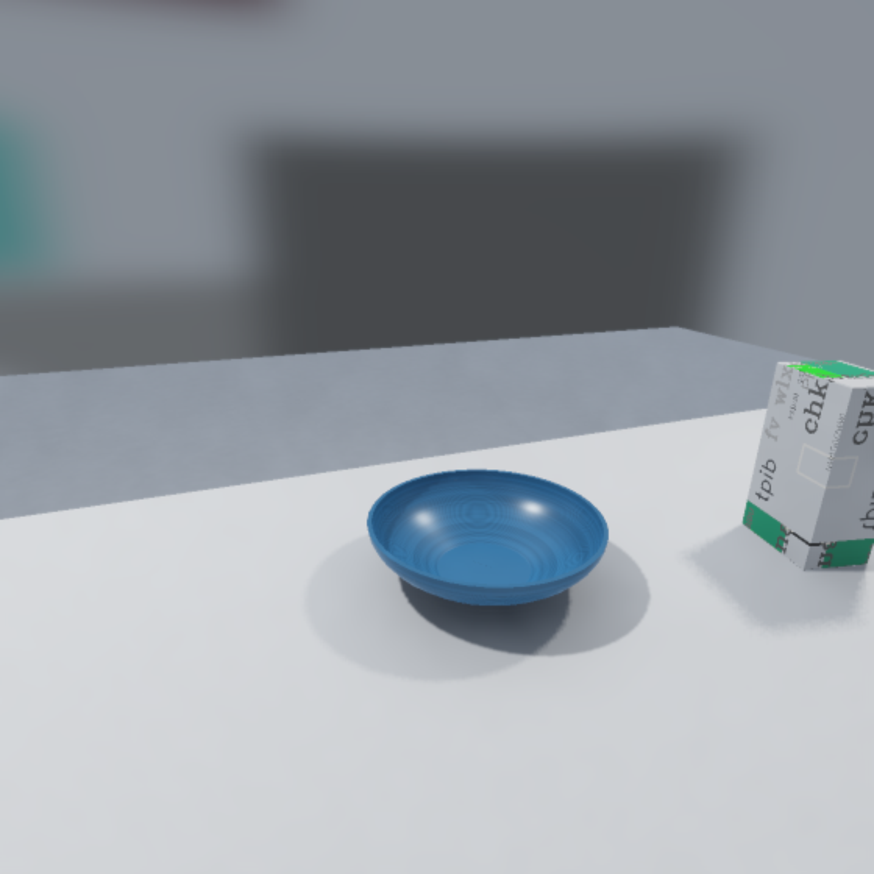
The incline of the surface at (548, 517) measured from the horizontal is 40°.
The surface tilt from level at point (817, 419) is 90°.
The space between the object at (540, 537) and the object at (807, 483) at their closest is 14.1 centimeters.
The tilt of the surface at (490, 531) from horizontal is 26°.
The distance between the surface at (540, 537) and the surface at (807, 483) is 18.3 centimeters.
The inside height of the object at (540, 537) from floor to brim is 3.9 centimeters.
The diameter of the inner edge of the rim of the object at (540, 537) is 15.0 centimeters.
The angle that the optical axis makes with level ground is 21°.
